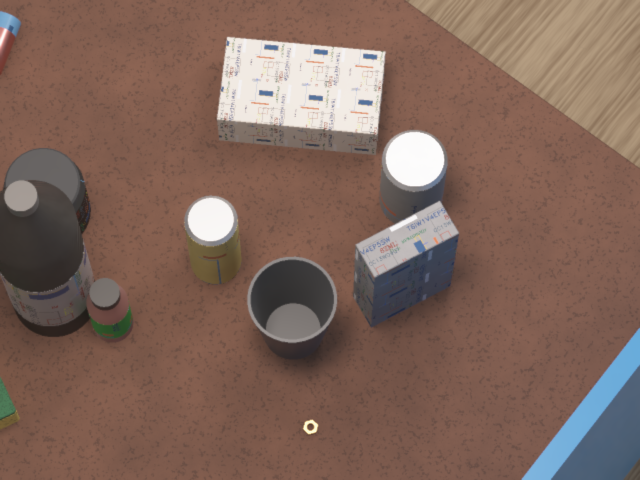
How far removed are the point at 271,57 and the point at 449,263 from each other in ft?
0.97

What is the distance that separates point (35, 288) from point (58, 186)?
15.0 cm

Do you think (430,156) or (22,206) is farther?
(430,156)

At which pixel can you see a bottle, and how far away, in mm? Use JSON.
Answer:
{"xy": [109, 310], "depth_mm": 2459}

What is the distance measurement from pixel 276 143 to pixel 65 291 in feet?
1.03

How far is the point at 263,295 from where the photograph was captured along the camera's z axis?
249.6cm

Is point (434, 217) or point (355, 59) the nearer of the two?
point (434, 217)

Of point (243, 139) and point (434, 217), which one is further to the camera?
point (243, 139)

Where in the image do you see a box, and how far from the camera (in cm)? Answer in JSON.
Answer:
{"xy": [301, 95], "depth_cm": 256.4}

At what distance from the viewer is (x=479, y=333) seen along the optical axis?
254.6 cm

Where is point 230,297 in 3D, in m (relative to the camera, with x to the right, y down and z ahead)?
(-0.093, 0.060, 2.559)

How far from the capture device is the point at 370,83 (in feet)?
8.43

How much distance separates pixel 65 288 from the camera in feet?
7.92

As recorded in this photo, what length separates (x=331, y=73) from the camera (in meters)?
2.57

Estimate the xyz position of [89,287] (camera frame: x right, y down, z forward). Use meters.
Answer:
(-0.232, 0.048, 2.488)

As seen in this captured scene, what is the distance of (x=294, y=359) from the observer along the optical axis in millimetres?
2537

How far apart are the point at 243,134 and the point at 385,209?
0.557 ft

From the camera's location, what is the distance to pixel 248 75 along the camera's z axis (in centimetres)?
257.1

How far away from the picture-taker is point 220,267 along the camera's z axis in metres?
2.51
